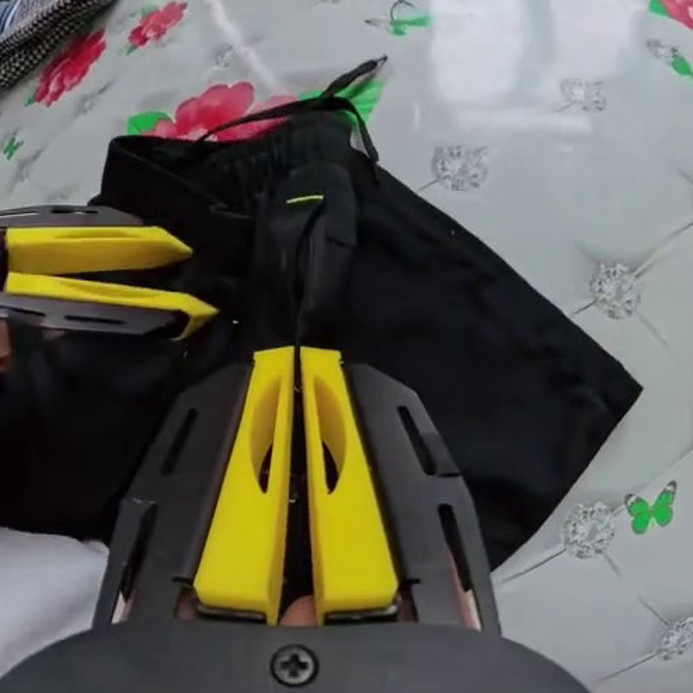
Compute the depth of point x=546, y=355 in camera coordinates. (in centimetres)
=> 19.9 cm
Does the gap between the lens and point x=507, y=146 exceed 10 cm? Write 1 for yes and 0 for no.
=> 1
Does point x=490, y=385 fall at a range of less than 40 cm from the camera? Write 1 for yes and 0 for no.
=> 1
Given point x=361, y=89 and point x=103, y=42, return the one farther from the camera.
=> point x=103, y=42
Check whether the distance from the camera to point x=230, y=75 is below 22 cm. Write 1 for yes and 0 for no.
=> 0
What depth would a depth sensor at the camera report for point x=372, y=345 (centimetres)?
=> 21.5 cm
